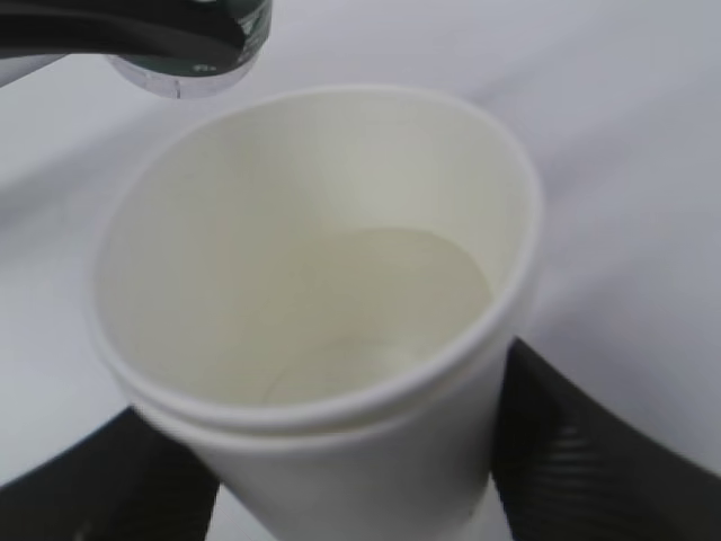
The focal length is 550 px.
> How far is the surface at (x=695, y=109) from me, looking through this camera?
It's 268 mm away.
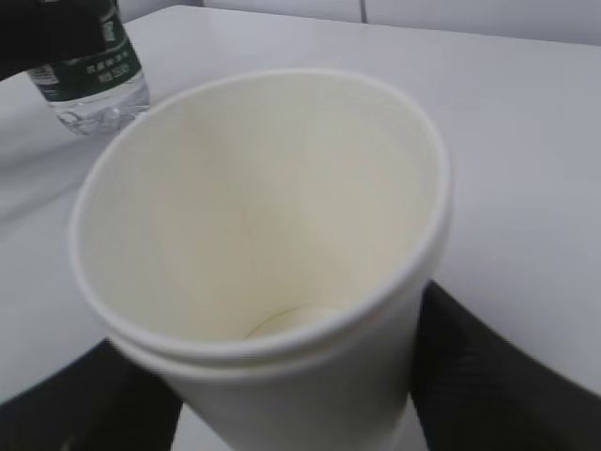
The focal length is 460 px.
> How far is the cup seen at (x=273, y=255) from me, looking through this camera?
It's 142 mm away.
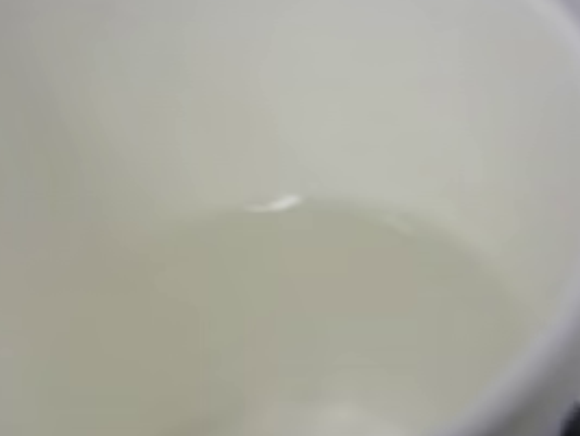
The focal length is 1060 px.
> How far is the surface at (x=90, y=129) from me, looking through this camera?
It's 119 mm away.
